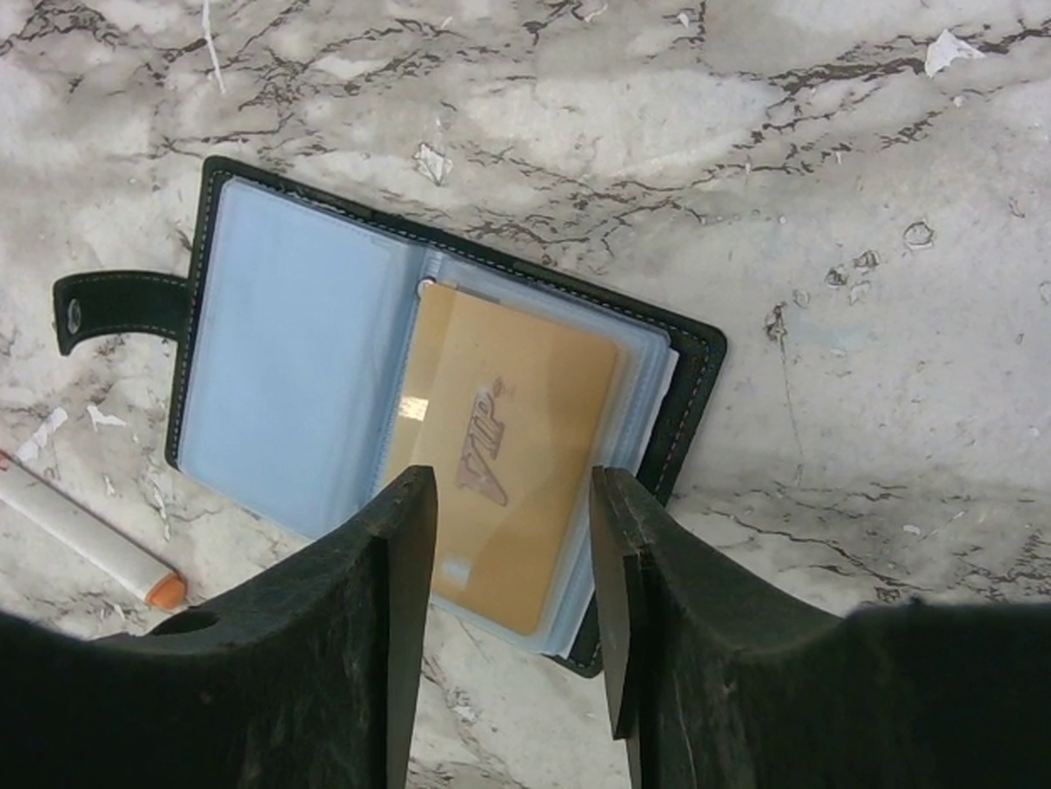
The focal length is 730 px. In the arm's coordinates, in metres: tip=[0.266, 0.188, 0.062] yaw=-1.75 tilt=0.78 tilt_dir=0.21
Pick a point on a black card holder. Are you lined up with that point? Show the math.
Black card holder: at (109, 303)
Going straight down, the gripper lands at: (571, 440)
Gap right in the picture ≈ -0.142 m
Gap up in the picture ≈ 0.034 m
Picture right, in the arm's axes = (cos(yaw), sin(yaw)) = (cos(-1.75), sin(-1.75)) = (-0.178, -0.984)
Picture up, in the arm's axes = (-sin(yaw), cos(yaw)) = (0.984, -0.178)
Move = gap right * picture right + gap up * picture up = -0.142 * (-0.178, -0.984) + 0.034 * (0.984, -0.178) = (0.059, 0.134) m
Target = tip + move = (0.266, 0.188) + (0.059, 0.134) = (0.325, 0.322) m
Distance to move = sqrt(0.059^2 + 0.134^2) = 0.146 m
Lined up (within 0.02 m)? 0.146 >= 0.02, so no
